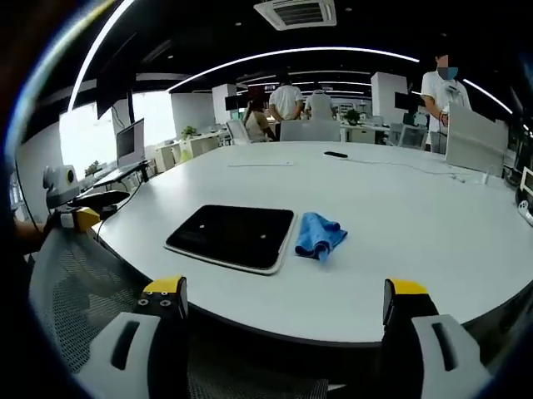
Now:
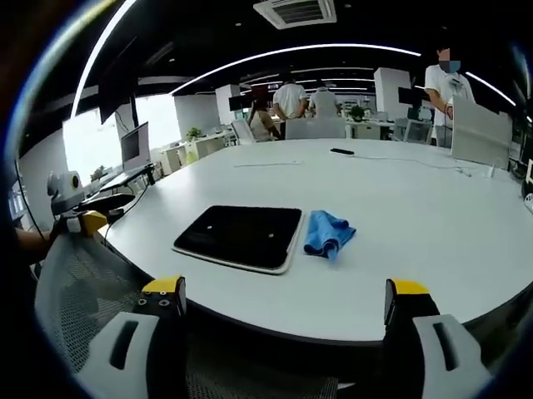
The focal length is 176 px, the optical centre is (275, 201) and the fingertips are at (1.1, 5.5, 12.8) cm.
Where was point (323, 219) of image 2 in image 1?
[315, 222]
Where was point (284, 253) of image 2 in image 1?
[275, 253]
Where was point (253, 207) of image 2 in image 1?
[245, 207]
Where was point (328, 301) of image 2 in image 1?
[319, 302]
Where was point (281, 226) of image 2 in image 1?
[274, 227]
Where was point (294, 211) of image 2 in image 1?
[286, 212]
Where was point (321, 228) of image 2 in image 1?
[313, 230]
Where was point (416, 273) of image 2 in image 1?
[410, 274]
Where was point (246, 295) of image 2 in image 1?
[237, 295]
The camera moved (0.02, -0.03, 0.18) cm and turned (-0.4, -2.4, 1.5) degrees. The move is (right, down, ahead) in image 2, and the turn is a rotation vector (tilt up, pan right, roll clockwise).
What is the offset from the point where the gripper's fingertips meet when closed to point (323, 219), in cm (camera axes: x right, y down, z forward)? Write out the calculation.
In image 1: (315, 222)
Lens distortion: small
With the camera's turn undone = (315, 222) rotated by (0.4, 2.4, -1.5) degrees = (323, 220)
Shift in y = 220 - 219 = 1 px, too small to triangulate
Estimated depth ≈ 26.8 cm
Right of the camera ≈ 7.5 cm
Down from the camera ≈ 2.8 cm
Offset = (right, down, depth) - fingertips = (7.5, 2.8, 26.8) - (1.1, 5.5, 12.8) = (6.4, -2.7, 14.0) cm
Between the fingers? no
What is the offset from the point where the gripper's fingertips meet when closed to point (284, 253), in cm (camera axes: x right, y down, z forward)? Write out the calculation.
In image 1: (275, 253)
Lens distortion: small
With the camera's turn undone = (275, 253) rotated by (0.4, 2.4, -1.5) degrees = (284, 252)
Shift in y = 252 - 253 = -1 px, too small to triangulate
Estimated depth ≈ 24.1 cm
Right of the camera ≈ 1.2 cm
Down from the camera ≈ 7.3 cm
Offset = (right, down, depth) - fingertips = (1.2, 7.3, 24.1) - (1.1, 5.5, 12.8) = (0.1, 1.8, 11.3) cm
Between the fingers? no
